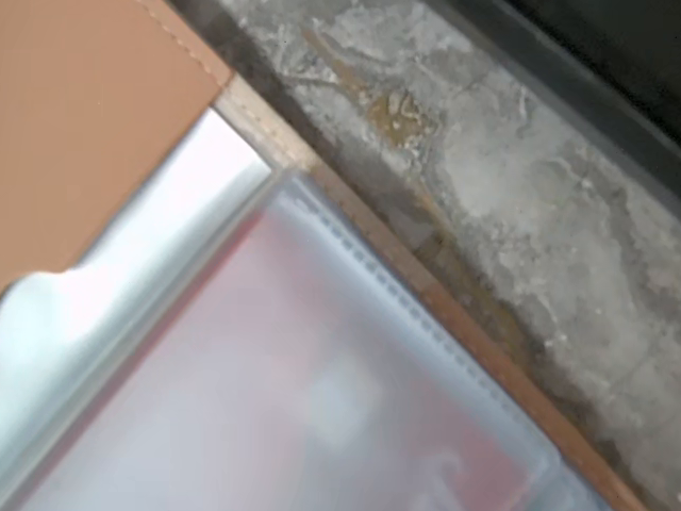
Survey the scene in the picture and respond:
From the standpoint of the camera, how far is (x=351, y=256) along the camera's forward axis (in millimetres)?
102

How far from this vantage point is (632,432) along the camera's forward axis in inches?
3.95

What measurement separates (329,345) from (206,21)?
5.6cm

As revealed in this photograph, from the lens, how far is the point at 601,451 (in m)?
0.10

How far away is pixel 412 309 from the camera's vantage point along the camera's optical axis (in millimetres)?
100

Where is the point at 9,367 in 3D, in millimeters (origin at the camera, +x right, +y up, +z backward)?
(-53, -17, -125)

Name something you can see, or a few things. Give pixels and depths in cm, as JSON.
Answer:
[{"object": "reddish credit card", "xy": [338, 402], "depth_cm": 10.1}]

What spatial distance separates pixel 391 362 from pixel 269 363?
1.7 cm

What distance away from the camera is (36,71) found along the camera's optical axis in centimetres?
12.2

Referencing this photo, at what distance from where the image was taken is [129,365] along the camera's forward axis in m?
0.11

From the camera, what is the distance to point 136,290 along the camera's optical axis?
0.386 feet

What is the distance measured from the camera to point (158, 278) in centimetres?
11.6

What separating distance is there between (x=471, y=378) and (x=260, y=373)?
30 millimetres

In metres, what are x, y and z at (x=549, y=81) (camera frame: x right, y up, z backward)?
(0.023, 0.018, -0.074)
